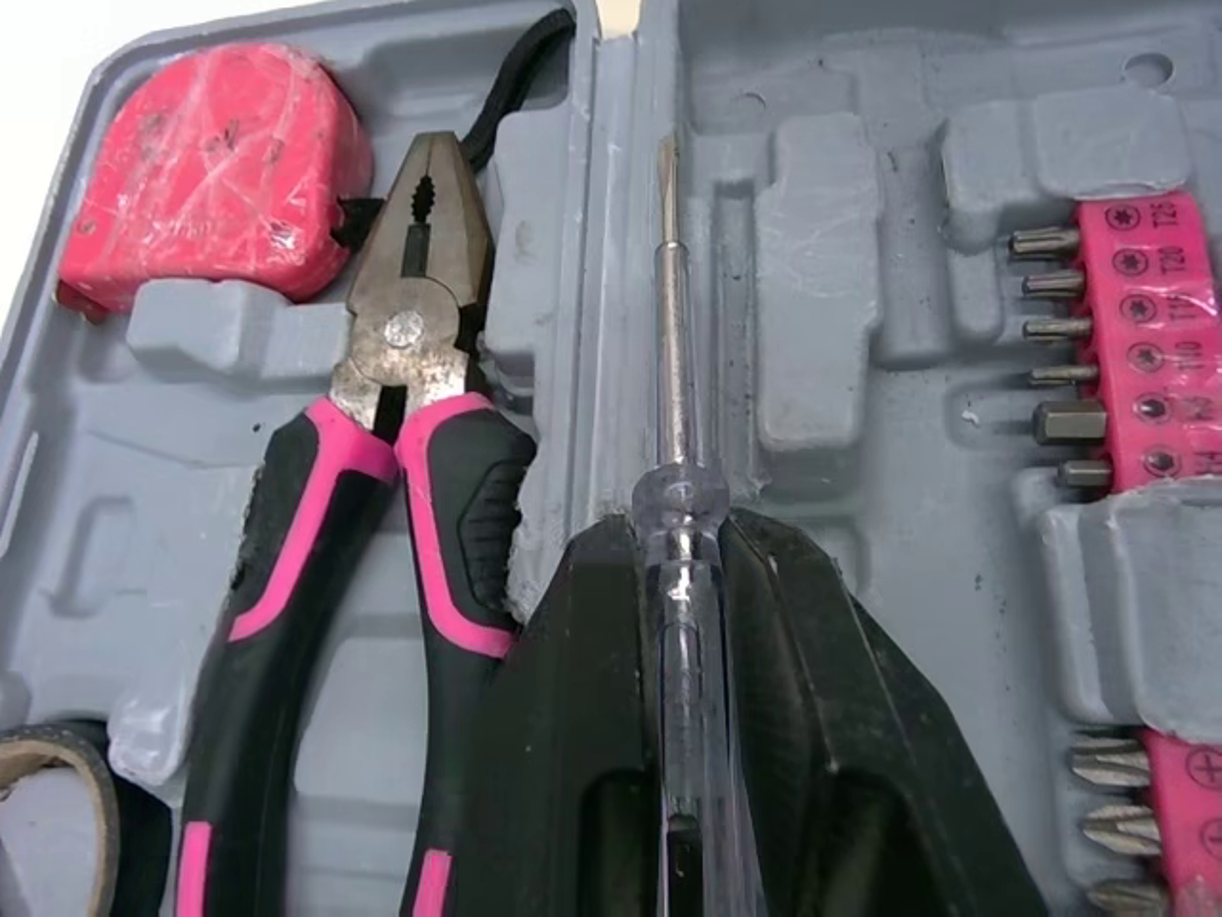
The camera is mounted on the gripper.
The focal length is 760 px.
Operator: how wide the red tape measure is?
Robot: 6.0 cm
